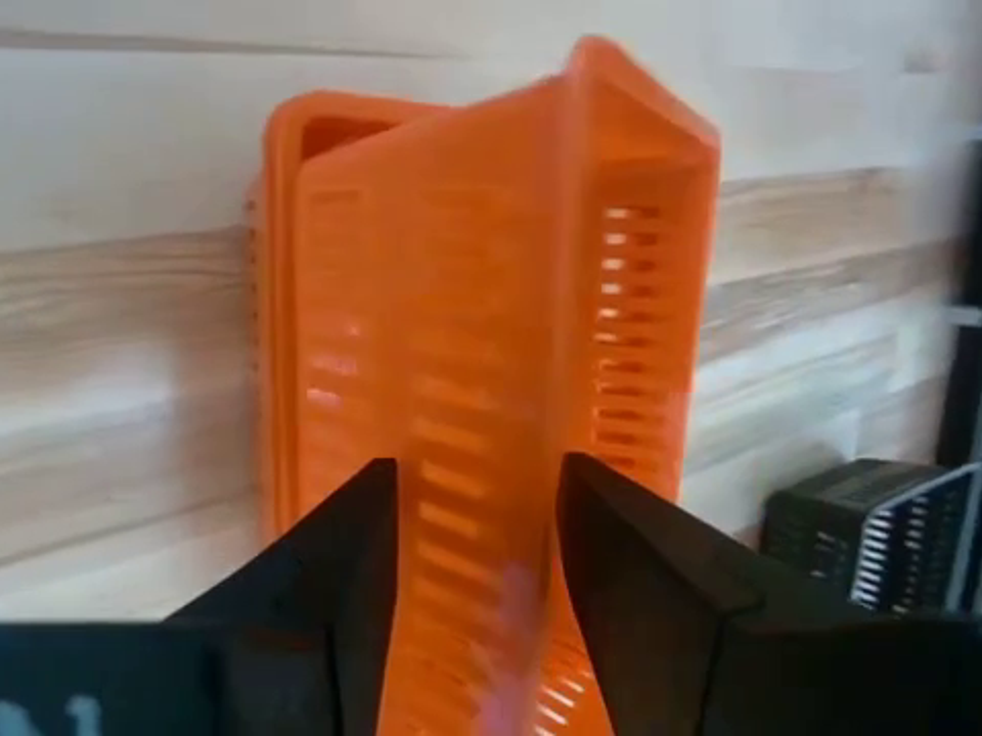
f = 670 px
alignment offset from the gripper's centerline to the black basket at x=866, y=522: Right by 20 centimeters and down by 12 centimeters.
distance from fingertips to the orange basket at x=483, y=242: 4 centimeters.
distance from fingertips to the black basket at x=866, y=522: 29 centimeters.
